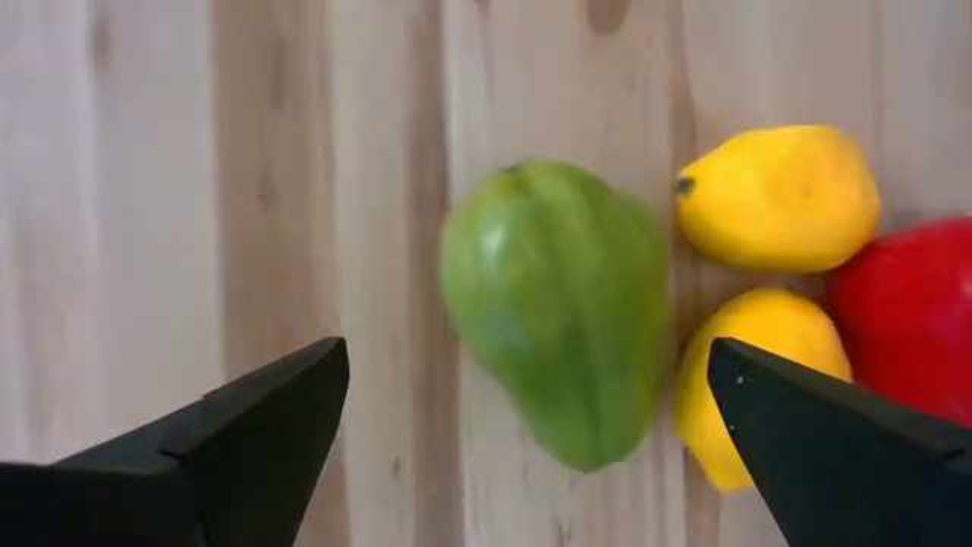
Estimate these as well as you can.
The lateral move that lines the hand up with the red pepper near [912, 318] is 11.6 centimeters right.
